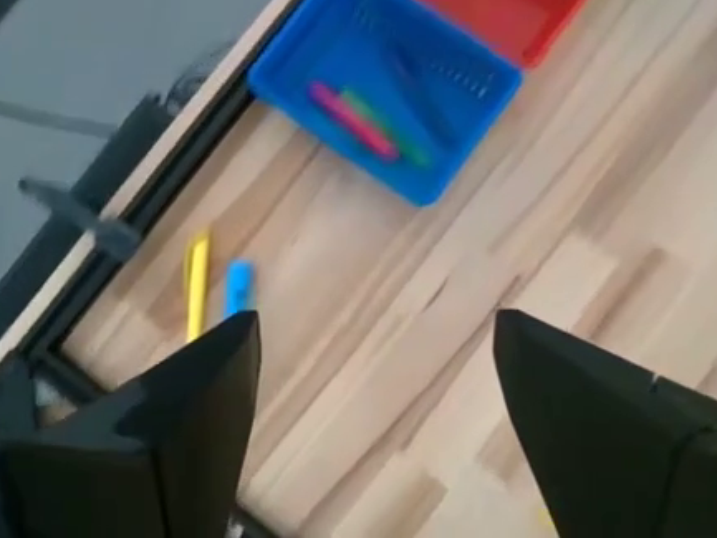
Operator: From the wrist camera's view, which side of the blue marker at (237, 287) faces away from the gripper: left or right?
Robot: left
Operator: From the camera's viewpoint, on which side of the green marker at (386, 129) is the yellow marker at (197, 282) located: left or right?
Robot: left
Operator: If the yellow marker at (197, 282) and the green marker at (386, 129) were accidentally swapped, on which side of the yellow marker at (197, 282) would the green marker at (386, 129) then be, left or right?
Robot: left
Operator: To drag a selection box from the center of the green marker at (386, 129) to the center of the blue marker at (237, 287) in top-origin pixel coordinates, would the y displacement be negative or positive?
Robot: positive
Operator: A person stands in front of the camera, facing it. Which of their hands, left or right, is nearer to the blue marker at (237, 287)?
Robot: right
